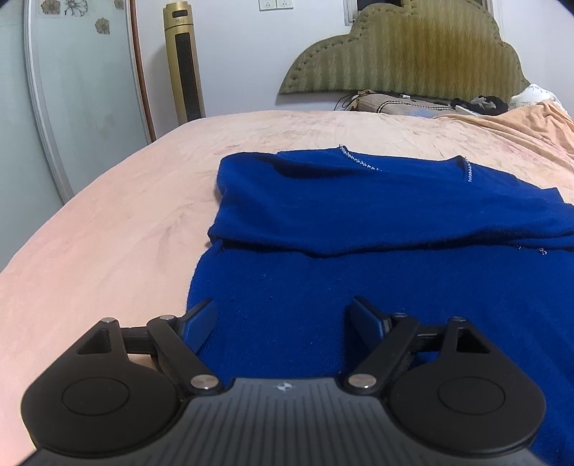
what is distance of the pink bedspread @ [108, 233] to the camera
23.1 cm
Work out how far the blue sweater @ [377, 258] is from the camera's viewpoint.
18.1 cm
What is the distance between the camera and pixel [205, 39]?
106.3 cm
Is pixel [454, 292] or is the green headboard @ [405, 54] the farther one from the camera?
The green headboard @ [405, 54]
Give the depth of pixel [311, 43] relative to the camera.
112.0 cm
